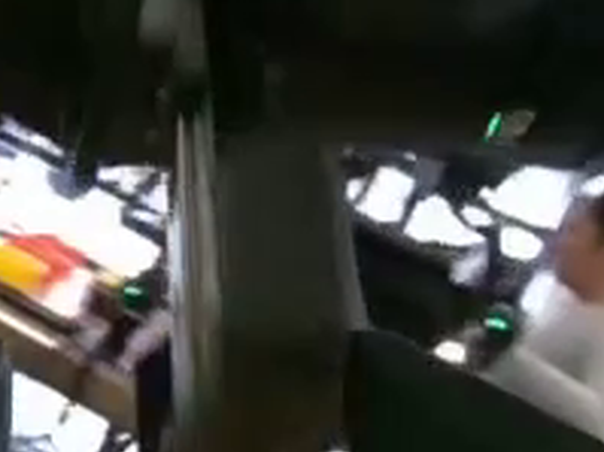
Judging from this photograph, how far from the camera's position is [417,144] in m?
0.18

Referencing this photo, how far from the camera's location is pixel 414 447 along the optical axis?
9.2 centimetres

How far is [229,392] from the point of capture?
125 millimetres

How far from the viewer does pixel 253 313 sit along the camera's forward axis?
126 millimetres

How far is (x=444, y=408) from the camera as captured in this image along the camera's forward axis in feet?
0.29

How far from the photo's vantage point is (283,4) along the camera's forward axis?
159mm

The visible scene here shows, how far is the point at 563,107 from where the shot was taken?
0.586ft

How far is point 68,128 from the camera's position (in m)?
0.17

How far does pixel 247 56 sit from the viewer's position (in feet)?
0.52
